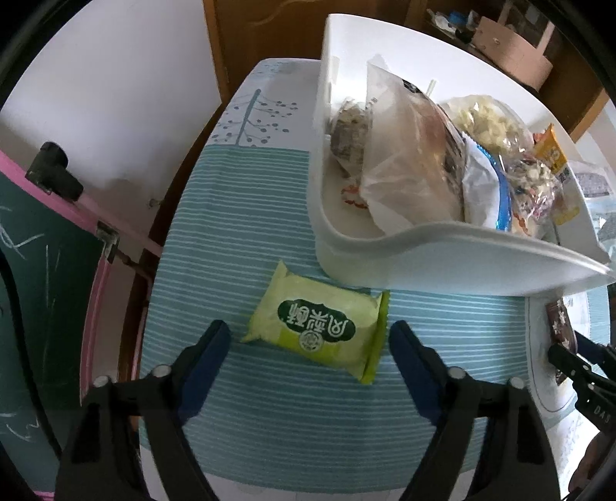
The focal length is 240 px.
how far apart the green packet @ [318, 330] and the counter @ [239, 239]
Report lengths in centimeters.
Roughly 7.1 centimeters.
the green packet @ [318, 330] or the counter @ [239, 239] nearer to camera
The nearer one is the green packet.
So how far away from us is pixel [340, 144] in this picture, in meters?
Maybe 0.135 meters.
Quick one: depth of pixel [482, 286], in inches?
Looks like 4.0 inches.
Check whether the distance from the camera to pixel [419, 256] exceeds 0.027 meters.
Yes
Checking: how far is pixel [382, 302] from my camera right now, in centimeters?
Somewhere near 11.5 centimeters.
